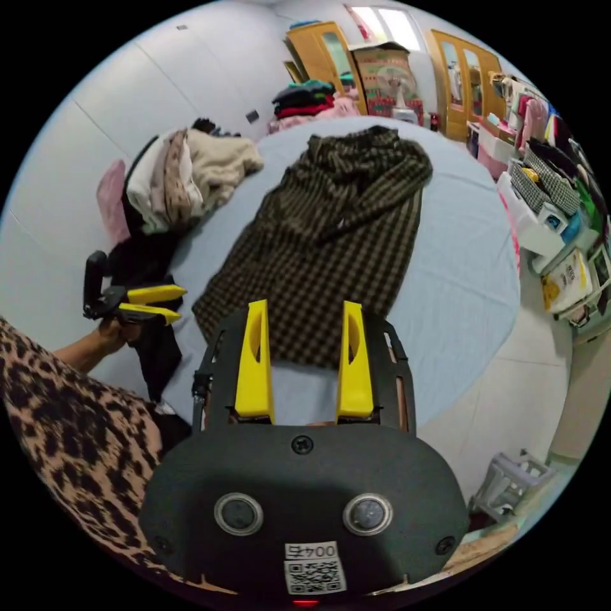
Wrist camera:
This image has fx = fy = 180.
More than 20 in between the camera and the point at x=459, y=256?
no
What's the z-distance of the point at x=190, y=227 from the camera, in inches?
roughly 22.1 in
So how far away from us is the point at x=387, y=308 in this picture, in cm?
roughly 25.7 cm
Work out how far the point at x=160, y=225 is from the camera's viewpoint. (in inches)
roughly 18.0 in
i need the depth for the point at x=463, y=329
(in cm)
roughly 20.8 cm
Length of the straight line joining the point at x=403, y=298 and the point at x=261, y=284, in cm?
roughly 26.1 cm
